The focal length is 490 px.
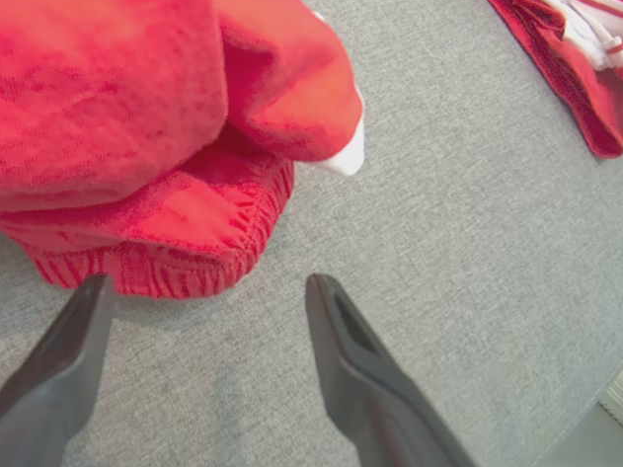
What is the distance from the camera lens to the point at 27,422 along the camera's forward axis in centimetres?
5.9

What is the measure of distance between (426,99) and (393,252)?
9.1cm

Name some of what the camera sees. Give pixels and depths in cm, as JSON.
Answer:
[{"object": "ribbed waistband", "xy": [159, 260], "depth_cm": 12.7}]

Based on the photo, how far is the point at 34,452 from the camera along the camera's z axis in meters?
0.057

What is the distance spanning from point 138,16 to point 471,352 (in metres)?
0.203

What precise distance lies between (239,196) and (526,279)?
183mm

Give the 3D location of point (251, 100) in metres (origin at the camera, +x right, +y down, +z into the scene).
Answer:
(-0.014, -0.031, 0.112)

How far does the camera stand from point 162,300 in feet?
0.518

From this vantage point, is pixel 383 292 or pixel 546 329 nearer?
pixel 383 292

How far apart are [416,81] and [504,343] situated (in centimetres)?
13.5

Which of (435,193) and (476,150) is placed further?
(476,150)

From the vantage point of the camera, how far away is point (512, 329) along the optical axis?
25.2 centimetres

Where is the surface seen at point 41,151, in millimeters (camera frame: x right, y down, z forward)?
(-46, -15, 77)

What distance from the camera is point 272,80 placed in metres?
0.111

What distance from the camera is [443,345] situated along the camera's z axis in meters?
0.223

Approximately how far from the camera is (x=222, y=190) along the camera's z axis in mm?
132

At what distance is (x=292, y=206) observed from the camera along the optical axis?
201 mm

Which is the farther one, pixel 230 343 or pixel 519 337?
pixel 519 337
